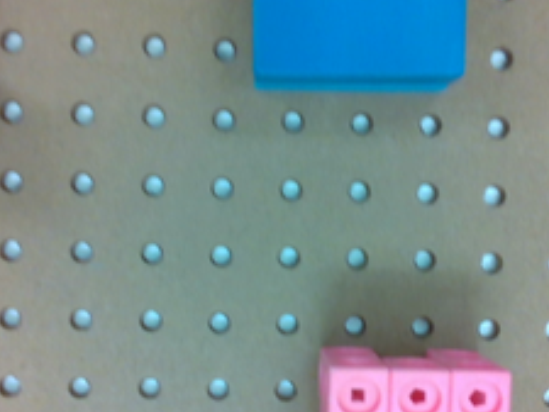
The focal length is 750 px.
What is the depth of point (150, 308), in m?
0.28
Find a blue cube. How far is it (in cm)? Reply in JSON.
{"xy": [335, 30], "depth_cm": 24.5}
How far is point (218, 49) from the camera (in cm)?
27.5
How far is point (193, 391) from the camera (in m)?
0.28
